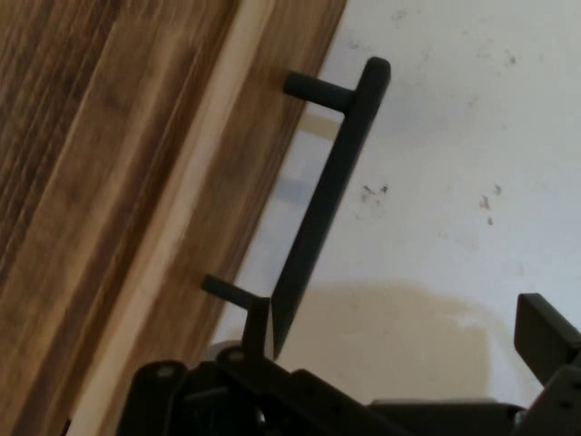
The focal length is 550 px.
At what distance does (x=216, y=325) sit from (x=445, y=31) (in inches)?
9.95

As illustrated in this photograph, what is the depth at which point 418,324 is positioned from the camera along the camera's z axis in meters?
0.349

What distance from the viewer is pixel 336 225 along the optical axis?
0.372m

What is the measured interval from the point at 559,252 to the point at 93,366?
0.889ft

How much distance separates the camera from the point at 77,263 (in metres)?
0.258

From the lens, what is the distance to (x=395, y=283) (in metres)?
0.356

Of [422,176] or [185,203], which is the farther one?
[422,176]

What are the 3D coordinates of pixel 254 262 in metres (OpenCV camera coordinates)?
(-0.025, 0.031, 0.380)

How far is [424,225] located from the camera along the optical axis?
35.7 centimetres

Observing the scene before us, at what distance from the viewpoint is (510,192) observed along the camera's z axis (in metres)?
0.348

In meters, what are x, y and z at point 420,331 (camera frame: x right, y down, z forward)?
(0.082, 0.072, 0.348)

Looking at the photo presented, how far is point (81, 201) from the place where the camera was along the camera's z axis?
0.260m

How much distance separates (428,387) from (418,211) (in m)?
0.111

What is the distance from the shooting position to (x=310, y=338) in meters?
0.364

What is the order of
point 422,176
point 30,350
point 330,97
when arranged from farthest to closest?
point 422,176 > point 330,97 > point 30,350

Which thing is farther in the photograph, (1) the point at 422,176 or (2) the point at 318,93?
(1) the point at 422,176

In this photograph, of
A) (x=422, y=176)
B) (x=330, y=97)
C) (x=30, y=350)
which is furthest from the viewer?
(x=422, y=176)

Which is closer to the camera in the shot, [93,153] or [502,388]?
[93,153]

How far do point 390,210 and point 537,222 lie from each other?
89mm

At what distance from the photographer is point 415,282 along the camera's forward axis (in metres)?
0.353

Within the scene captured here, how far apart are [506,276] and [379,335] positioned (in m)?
0.086

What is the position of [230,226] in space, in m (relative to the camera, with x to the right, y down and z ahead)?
(-0.036, 0.006, 0.324)

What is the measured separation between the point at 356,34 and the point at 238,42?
0.149 m
